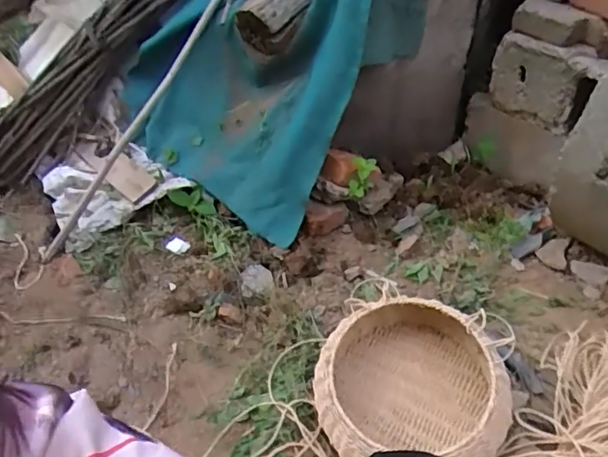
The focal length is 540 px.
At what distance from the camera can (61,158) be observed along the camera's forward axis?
152.4 centimetres

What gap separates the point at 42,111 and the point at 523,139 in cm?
133.3

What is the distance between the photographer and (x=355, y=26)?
118.0cm

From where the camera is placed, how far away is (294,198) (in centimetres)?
128.2

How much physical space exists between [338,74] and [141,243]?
0.607 m

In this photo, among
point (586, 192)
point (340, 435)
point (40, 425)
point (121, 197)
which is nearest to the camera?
point (40, 425)

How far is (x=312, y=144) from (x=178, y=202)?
37.1 centimetres

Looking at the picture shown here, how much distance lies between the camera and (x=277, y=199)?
128.8 centimetres

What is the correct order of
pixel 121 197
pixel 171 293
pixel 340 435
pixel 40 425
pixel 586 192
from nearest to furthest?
pixel 40 425 < pixel 340 435 < pixel 586 192 < pixel 171 293 < pixel 121 197

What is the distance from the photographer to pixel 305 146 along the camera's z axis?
1258 mm

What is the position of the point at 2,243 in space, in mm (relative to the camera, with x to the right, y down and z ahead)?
(-756, 37, 1335)

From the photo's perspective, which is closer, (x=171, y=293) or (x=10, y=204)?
(x=171, y=293)

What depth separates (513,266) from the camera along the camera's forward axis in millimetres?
1225

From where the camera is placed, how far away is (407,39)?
125.9 cm

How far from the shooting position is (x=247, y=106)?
4.303 feet

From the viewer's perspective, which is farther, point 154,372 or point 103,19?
point 103,19

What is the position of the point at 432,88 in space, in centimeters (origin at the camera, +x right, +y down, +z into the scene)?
(32.7, -35.6, 136.5)

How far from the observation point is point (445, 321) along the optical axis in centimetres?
99.3

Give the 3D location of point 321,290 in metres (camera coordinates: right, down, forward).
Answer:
(0.038, 0.134, 1.160)

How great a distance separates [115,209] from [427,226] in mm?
774

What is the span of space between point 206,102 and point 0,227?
2.042ft

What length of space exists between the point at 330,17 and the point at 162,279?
0.693 meters
